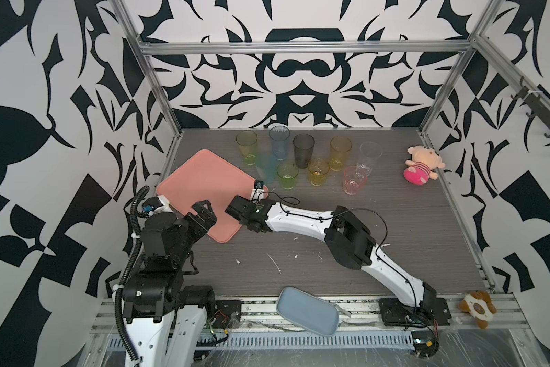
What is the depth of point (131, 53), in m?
0.949
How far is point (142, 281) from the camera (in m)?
0.447
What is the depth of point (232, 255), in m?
0.873
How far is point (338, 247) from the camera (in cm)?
55.8
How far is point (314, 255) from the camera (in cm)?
86.9
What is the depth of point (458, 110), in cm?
105.2
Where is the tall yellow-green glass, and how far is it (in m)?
(246, 140), 1.015 m
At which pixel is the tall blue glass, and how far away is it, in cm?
(279, 135), 106.6 cm
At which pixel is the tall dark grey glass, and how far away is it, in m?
(304, 144), 1.022 m
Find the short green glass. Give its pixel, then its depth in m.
(286, 171), 1.060 m
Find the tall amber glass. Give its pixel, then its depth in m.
(340, 145), 1.005 m
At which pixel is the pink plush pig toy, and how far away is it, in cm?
(424, 162), 104.0 cm
